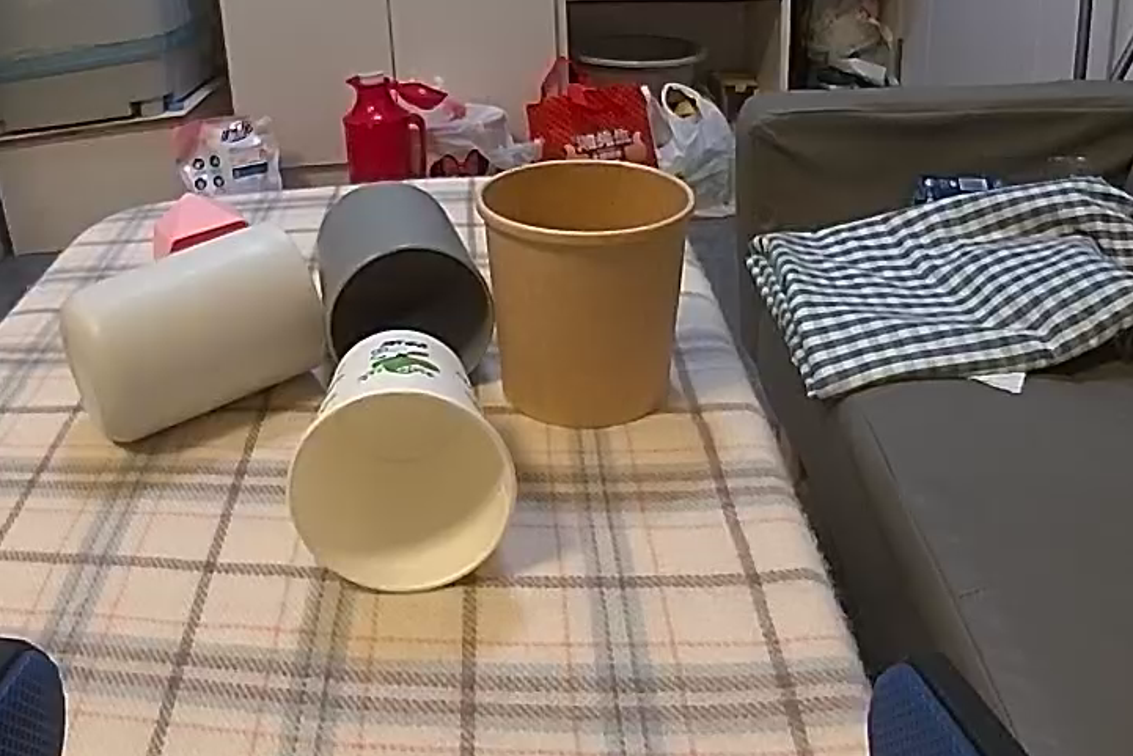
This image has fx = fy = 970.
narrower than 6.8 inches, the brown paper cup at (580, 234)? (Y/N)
Y
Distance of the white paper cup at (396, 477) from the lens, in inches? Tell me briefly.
About 12.1 inches from the camera.
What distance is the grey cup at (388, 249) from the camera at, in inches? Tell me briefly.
Depth: 15.6 inches.
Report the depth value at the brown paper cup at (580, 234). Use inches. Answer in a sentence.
Its depth is about 13.7 inches.
